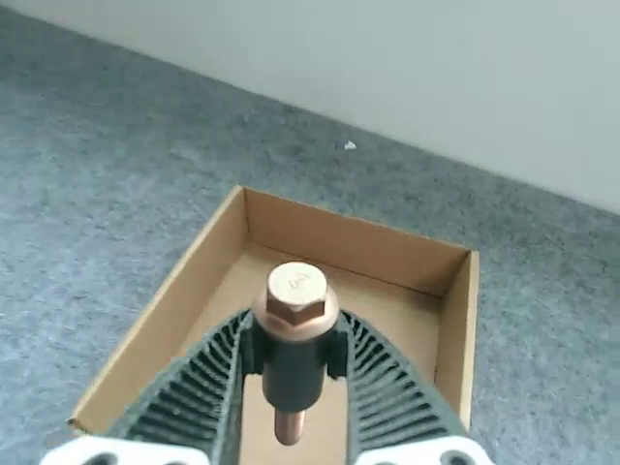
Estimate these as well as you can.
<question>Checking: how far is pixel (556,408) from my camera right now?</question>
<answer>24.2 cm.</answer>
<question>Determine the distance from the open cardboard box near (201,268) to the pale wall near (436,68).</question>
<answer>23.7 cm.</answer>
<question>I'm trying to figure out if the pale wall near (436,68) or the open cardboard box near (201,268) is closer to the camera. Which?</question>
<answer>The open cardboard box.</answer>
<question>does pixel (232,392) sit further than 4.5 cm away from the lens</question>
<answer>Yes.</answer>
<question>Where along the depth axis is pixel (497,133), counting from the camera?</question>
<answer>35.5 cm.</answer>
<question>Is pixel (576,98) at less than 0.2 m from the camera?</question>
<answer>No.</answer>
